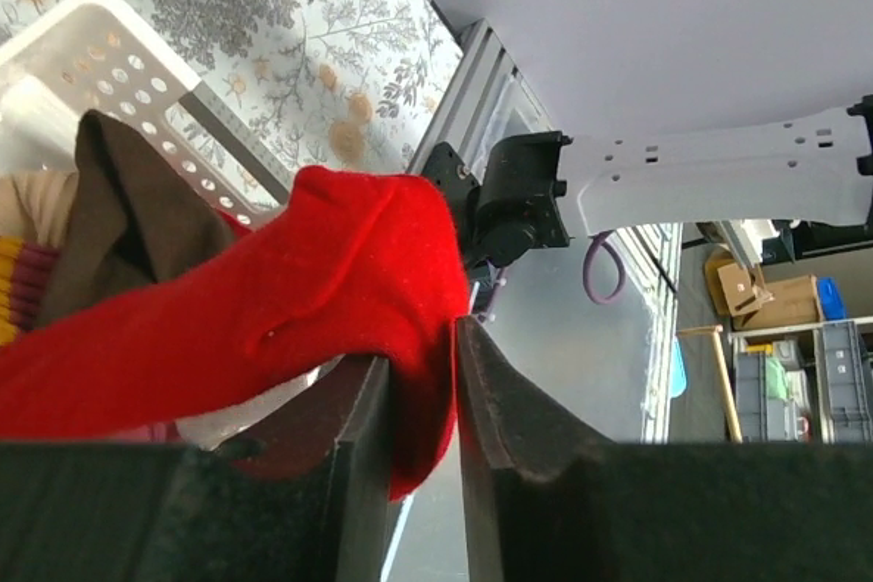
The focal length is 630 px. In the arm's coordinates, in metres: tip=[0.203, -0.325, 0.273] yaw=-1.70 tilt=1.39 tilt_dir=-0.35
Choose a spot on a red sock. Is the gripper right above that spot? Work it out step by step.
Red sock: at (340, 283)
Where the gripper would land: (23, 421)
Offset right in the picture ≈ -0.028 m (measured in the arm's xy plane; from this camera angle, the point appears right of the landing spot)
Offset up in the picture ≈ 0.001 m
Picture right, in the arm's axes = (cos(yaw), sin(yaw)) = (cos(-1.70), sin(-1.70)) = (-0.129, -0.992)
Picture up, in the arm's axes = (-sin(yaw), cos(yaw)) = (0.992, -0.129)
Move = offset right × picture right + offset up × picture up = -0.028 × (-0.129, -0.992) + 0.001 × (0.992, -0.129) = (0.005, 0.028) m
Goal = tip + move = (0.203, -0.325) + (0.005, 0.028) = (0.208, -0.297) m
Length of the move = √(0.005² + 0.028²) = 0.028 m
Lined up (within 0.02 m)? 0.028 ≥ 0.02, so no
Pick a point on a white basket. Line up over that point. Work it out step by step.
White basket: at (89, 59)
Where the gripper would land: (23, 421)
Offset right in the picture ≈ -0.029 m (measured in the arm's xy plane; from this camera angle, the point appears right of the landing spot)
Offset up in the picture ≈ 0.171 m
Picture right, in the arm's axes = (cos(yaw), sin(yaw)) = (cos(-1.70), sin(-1.70)) = (-0.129, -0.992)
Picture up, in the arm's axes = (-sin(yaw), cos(yaw)) = (0.992, -0.129)
Move = offset right × picture right + offset up × picture up = -0.029 × (-0.129, -0.992) + 0.171 × (0.992, -0.129) = (0.173, 0.007) m
Goal = tip + move = (0.203, -0.325) + (0.173, 0.007) = (0.376, -0.318) m
Length of the move = √(0.173² + 0.007²) = 0.173 m
Lined up before the move (within 0.02 m)? 0.173 ≥ 0.02, so no
